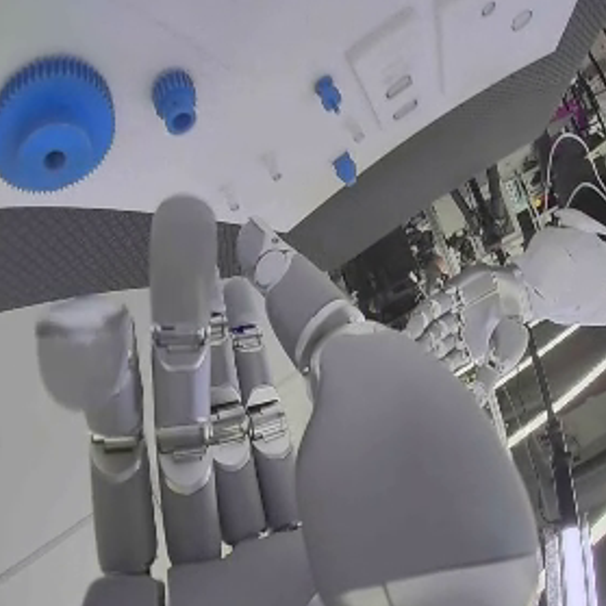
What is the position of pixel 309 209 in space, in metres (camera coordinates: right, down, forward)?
(0.008, -0.098, 0.383)

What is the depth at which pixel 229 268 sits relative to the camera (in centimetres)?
42.0

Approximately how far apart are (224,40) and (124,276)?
0.235 meters

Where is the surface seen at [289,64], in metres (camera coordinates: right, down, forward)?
(-0.009, -0.119, 0.164)

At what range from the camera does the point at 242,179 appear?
25.0 cm

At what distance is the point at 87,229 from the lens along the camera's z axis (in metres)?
0.195

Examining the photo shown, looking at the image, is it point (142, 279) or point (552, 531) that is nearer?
point (142, 279)

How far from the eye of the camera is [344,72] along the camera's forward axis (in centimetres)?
19.0

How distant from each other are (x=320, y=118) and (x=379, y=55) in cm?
6.5

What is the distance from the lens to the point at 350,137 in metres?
0.273

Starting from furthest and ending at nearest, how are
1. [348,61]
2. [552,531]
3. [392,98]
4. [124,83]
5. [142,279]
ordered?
[552,531], [142,279], [392,98], [348,61], [124,83]

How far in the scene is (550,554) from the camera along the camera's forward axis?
39.5 centimetres

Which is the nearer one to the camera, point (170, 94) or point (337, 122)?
point (170, 94)

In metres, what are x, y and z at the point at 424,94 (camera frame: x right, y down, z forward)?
(0.111, -0.161, 0.243)

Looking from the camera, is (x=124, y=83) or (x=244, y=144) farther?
(x=244, y=144)

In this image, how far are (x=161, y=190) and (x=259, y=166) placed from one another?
0.274 feet

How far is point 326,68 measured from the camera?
0.180 m

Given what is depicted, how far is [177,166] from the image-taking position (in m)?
0.193

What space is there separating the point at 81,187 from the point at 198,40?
0.102 metres

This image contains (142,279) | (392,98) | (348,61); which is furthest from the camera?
(142,279)

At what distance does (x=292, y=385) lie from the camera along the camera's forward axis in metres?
1.297

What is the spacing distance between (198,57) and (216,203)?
136mm

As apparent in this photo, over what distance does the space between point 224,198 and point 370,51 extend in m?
0.158
